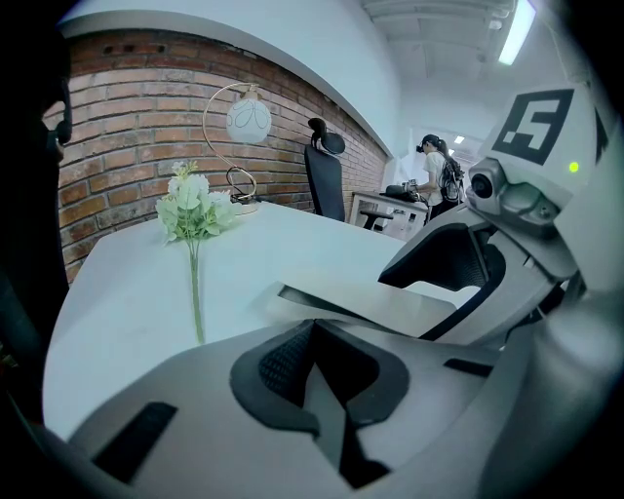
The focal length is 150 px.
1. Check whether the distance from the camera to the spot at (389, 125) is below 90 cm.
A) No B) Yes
A)
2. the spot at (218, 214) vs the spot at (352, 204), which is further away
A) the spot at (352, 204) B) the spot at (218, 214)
A)
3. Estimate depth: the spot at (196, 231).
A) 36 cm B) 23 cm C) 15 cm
B)
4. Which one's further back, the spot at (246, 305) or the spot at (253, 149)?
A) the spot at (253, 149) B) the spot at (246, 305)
A)
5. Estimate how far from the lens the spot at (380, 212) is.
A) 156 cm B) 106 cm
B)
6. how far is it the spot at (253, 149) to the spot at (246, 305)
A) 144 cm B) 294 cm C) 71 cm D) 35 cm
C)
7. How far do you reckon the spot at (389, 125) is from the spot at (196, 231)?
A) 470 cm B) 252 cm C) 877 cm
B)
